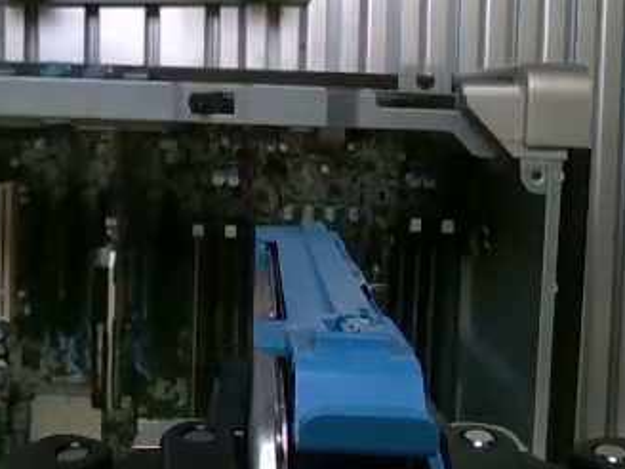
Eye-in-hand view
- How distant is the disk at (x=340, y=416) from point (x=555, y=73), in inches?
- Approximately 10.7in.
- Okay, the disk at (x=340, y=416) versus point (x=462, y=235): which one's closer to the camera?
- The disk at (x=340, y=416).
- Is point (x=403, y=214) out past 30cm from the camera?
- Yep.
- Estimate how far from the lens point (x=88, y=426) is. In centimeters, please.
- Approximately 48.9cm.
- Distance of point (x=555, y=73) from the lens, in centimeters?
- Approximately 34.0cm.
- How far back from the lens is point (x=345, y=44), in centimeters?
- Approximately 48.6cm.
